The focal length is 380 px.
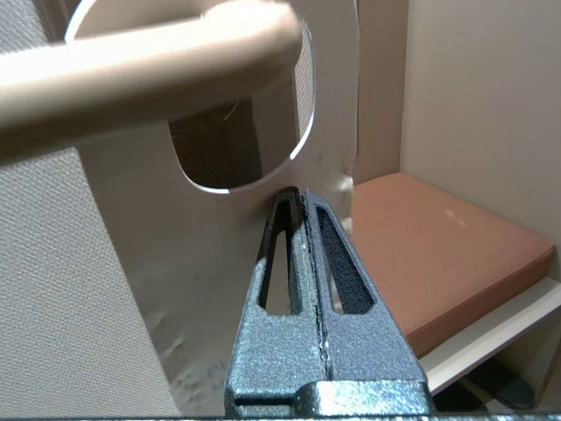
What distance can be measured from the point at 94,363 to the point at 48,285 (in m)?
0.048

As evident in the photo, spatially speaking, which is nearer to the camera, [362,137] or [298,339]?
[298,339]

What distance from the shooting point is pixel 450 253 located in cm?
76.0

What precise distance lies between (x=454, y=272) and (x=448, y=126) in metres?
0.366

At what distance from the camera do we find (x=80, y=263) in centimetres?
14.2

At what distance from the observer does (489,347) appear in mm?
683

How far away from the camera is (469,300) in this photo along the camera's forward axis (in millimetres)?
673

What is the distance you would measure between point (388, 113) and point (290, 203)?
3.089ft

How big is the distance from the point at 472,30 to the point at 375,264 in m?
0.505

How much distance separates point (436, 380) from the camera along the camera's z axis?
2.074 feet

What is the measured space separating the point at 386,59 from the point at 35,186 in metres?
0.926

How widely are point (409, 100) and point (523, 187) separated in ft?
1.114

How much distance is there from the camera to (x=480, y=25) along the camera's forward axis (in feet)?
2.476

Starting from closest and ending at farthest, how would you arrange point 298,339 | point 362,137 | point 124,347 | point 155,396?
point 298,339 → point 124,347 → point 155,396 → point 362,137

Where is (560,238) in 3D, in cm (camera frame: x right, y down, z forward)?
(55.4, 5.6, 76.4)

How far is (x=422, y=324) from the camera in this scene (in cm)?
62.7

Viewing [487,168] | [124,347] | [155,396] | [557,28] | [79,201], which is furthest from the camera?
[487,168]

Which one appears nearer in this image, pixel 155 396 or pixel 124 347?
pixel 124 347

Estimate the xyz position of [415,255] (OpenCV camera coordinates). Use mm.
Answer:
(270, 91, 767)

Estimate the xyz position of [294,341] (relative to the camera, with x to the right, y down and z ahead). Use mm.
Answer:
(3, 26, 75)

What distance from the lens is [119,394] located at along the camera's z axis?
182mm

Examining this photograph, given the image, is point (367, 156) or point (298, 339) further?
point (367, 156)

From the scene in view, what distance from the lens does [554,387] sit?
3.448 ft
